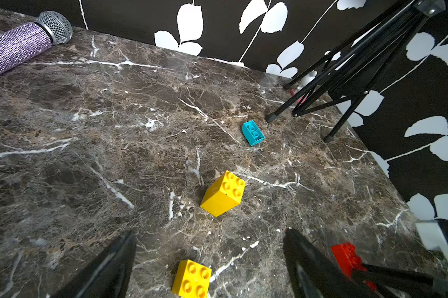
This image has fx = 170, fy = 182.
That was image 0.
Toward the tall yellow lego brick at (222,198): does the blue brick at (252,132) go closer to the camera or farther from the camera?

closer

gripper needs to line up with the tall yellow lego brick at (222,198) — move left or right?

right

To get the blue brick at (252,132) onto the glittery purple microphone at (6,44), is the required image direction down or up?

up

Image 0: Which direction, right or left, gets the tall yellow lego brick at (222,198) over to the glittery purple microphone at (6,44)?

left

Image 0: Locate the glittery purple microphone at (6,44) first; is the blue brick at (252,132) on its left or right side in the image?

right

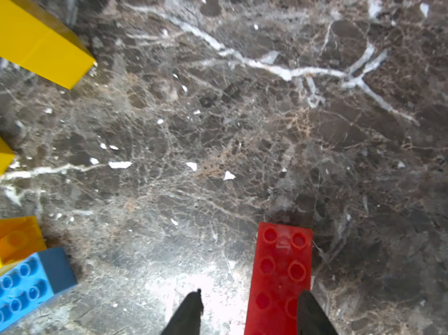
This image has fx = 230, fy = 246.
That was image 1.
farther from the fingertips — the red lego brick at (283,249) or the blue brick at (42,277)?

blue brick

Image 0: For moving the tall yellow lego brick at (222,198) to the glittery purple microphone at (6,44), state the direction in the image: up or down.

up

